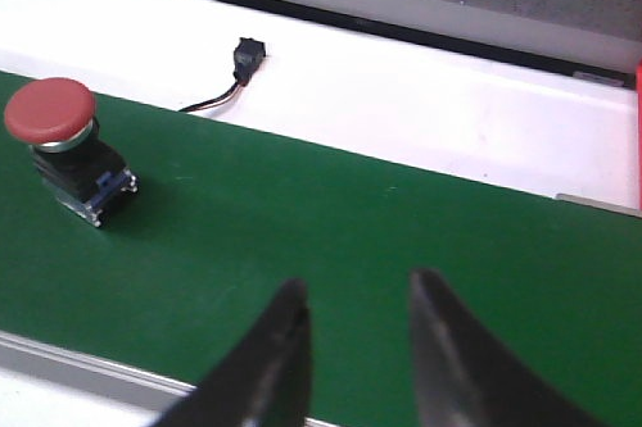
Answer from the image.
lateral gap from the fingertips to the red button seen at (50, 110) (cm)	left: 13.7
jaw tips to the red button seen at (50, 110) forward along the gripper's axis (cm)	17.0
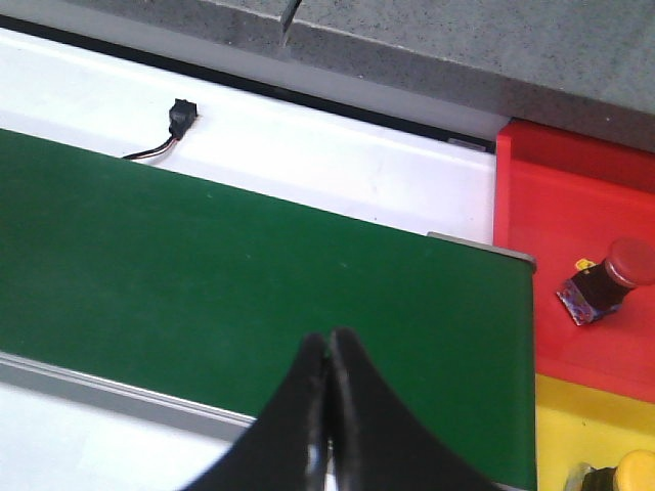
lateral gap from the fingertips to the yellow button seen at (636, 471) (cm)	right: 16.4
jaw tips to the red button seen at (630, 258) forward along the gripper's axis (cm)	23.0
